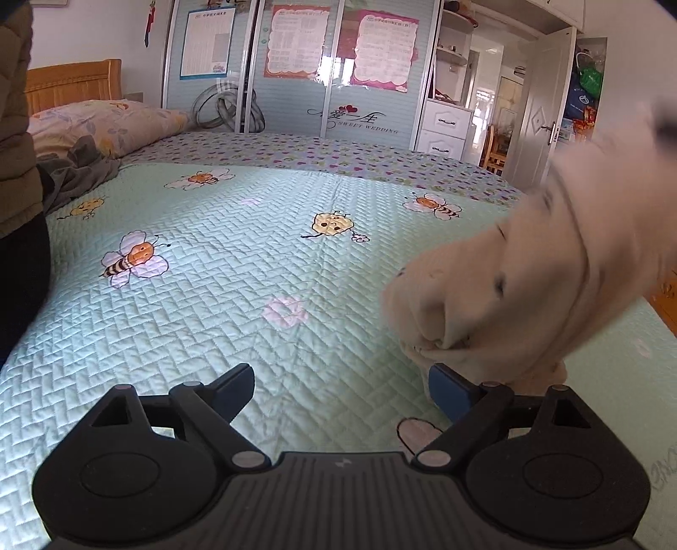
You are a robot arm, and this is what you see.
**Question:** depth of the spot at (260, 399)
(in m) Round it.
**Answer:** The camera sees the spot at (260, 399) at a depth of 0.25 metres.

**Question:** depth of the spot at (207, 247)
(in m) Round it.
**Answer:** The camera sees the spot at (207, 247) at a depth of 0.43 metres.

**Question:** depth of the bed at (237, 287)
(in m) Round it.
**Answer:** The camera sees the bed at (237, 287) at a depth of 0.37 metres.

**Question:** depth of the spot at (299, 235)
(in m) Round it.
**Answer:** The camera sees the spot at (299, 235) at a depth of 0.50 metres.

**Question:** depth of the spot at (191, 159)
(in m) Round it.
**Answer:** The camera sees the spot at (191, 159) at a depth of 0.92 metres.

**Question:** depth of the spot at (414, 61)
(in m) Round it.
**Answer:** The camera sees the spot at (414, 61) at a depth of 1.82 metres.

